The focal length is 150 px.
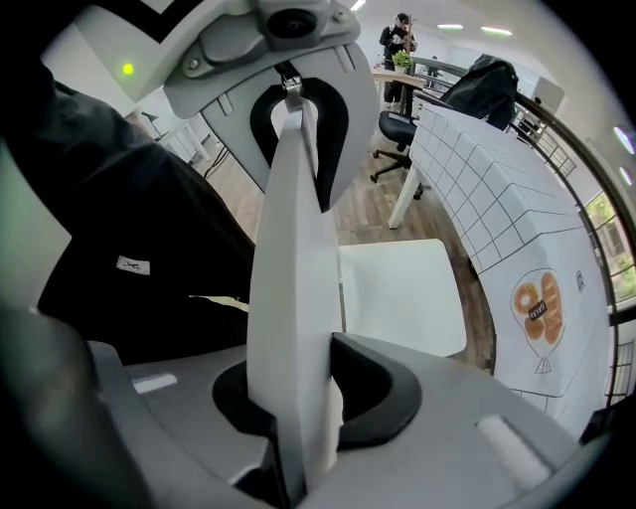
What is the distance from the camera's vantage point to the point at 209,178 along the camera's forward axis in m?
1.609

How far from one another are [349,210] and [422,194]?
689 mm

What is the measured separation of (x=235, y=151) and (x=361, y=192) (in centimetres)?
124.0

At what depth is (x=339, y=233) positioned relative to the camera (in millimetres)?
1022

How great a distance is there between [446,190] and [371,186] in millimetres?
896

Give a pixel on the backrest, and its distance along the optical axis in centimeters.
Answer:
(292, 297), 4.8 centimeters

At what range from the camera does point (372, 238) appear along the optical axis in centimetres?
97.5

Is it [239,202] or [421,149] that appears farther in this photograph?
[239,202]

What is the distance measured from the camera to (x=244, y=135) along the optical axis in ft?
0.227

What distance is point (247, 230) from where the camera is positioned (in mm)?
1145

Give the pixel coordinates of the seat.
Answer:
[397, 293]

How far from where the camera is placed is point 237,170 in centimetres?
155.2

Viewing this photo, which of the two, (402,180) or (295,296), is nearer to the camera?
(295,296)

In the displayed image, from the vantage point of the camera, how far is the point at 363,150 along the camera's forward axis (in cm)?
8.3

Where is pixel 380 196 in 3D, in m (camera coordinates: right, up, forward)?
(0.504, 0.499, 1.109)

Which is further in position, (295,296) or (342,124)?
(342,124)

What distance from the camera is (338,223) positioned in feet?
3.460

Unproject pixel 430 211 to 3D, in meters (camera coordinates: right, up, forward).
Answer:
(0.903, 0.376, 1.005)

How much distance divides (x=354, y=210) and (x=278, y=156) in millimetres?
1079
